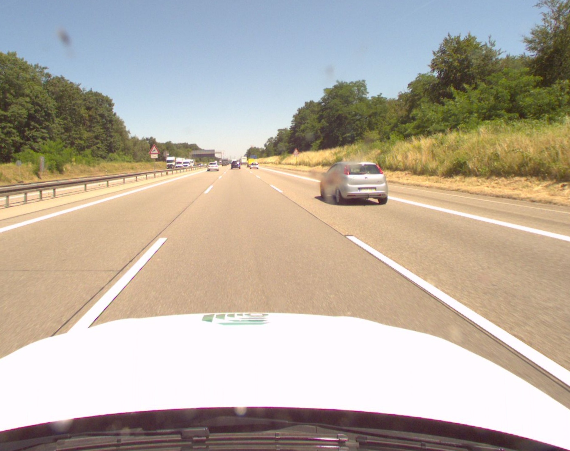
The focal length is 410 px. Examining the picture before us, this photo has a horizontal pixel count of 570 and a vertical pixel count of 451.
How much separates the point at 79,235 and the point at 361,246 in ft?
18.3

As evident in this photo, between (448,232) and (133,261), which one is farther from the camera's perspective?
(448,232)

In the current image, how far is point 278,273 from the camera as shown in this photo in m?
5.69

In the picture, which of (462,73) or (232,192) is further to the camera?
(462,73)

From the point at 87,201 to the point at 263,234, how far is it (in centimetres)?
1018

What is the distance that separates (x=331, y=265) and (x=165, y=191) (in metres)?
15.8

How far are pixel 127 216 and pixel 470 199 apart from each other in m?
12.0

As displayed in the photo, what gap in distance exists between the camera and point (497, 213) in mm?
11908

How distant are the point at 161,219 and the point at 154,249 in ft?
12.5

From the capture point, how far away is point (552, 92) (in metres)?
37.4

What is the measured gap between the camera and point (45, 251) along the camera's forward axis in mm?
6909

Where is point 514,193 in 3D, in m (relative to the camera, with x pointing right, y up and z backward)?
(8.15, 1.25, -16.14)

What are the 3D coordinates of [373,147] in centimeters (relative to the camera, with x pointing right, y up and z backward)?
(864, 784, -4208)

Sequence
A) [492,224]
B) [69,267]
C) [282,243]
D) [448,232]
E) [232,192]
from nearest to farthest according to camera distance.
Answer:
[69,267] < [282,243] < [448,232] < [492,224] < [232,192]

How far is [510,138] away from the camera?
21.8 metres

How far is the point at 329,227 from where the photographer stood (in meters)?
9.45

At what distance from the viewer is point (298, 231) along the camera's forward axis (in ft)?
29.4

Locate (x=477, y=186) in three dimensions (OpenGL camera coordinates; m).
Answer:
(8.13, 1.77, -19.02)

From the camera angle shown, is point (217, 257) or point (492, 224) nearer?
point (217, 257)

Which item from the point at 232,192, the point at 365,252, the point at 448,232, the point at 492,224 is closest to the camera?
the point at 365,252

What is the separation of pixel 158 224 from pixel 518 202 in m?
12.0

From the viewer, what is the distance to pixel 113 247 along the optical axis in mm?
7088

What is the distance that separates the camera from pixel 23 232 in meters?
8.48
